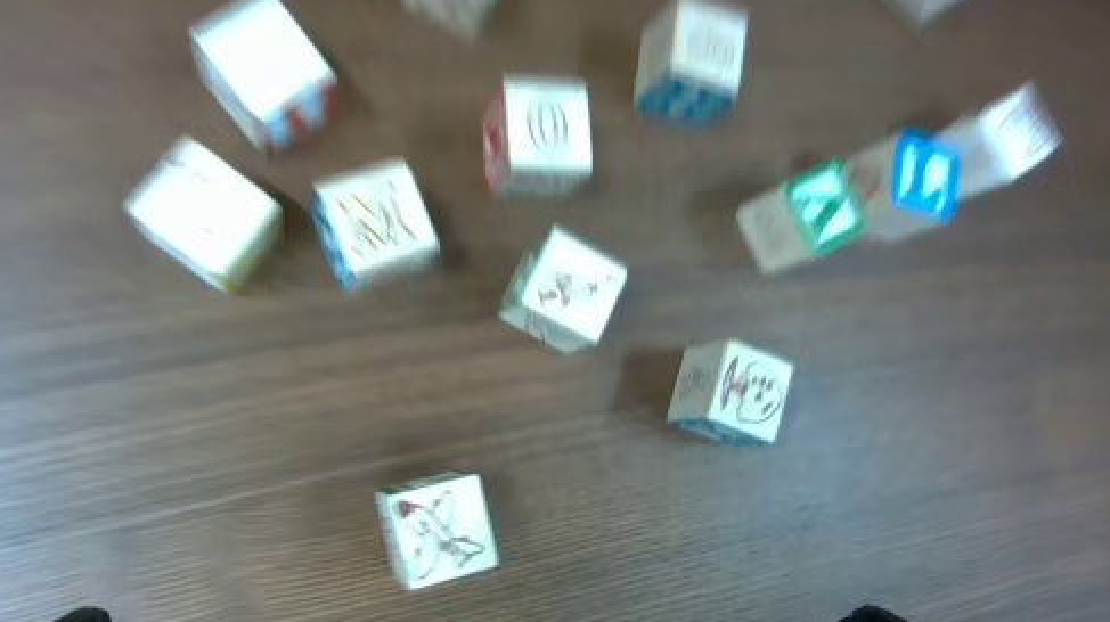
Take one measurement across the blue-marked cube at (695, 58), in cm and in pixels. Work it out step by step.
Actual size ≈ 3.8 cm
Edges: (641, 49), (742, 66)
Apparent size = √((742 - 641)² + (66 - 49)²) = 102 px
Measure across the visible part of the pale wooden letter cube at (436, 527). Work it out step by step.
Actual size ≈ 3.3 cm
Edges: (424, 479), (450, 580)
Apparent size = √((450 - 424)² + (580 - 479)²) = 104 px
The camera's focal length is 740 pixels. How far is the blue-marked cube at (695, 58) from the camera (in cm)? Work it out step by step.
Distance = focal length × actual size / apparent size = 740 × 3.8 / 102 = 27.6 cm
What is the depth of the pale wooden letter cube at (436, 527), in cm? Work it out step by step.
Distance = focal length × actual size / apparent size = 740 × 3.3 / 104 = 23.5 cm
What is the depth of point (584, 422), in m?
0.274
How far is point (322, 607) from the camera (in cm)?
24.7
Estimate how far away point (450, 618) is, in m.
0.257
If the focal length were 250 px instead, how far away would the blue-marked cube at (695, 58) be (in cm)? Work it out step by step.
Distance = focal length × actual size / apparent size = 250 × 3.8 / 102 = 9.3 cm
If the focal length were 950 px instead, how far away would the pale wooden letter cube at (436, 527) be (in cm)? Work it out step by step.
Distance = focal length × actual size / apparent size = 950 × 3.3 / 104 = 30.1 cm
